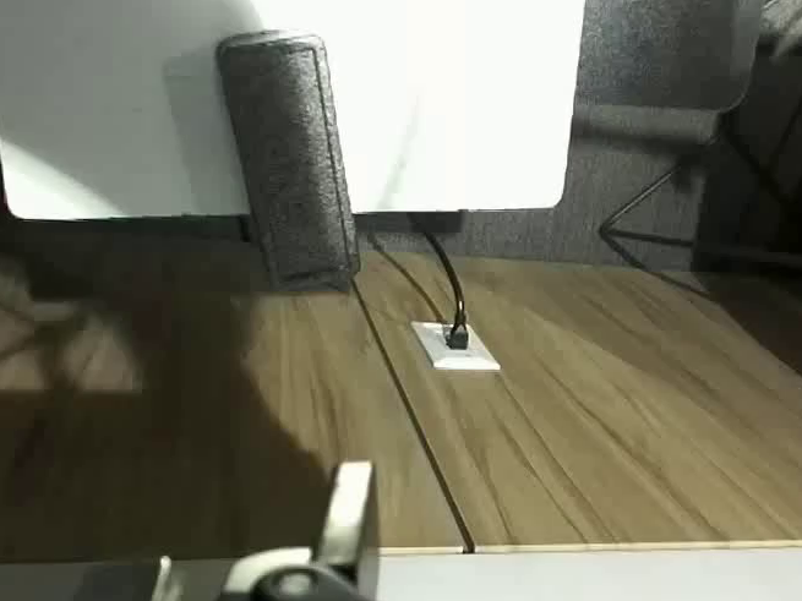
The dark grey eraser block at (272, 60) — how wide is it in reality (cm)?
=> 5.2
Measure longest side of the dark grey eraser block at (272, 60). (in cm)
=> 12.8
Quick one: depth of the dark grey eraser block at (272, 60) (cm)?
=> 44.5
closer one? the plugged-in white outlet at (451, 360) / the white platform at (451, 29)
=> white platform
